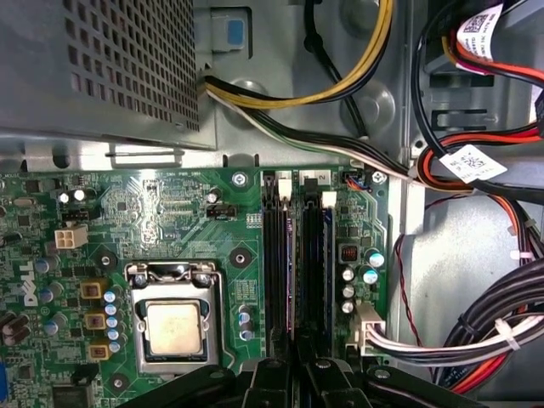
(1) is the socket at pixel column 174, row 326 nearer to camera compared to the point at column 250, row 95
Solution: Nope
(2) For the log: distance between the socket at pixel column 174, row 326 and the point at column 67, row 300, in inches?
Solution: Somewhere around 2.6 in.
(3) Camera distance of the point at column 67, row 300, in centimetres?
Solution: The depth is 19.2 cm.
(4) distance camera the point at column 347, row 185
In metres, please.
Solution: 0.180 m or so.
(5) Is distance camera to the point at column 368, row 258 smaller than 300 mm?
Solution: Yep
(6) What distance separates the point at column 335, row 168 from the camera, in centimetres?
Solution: Maybe 17.8 cm.
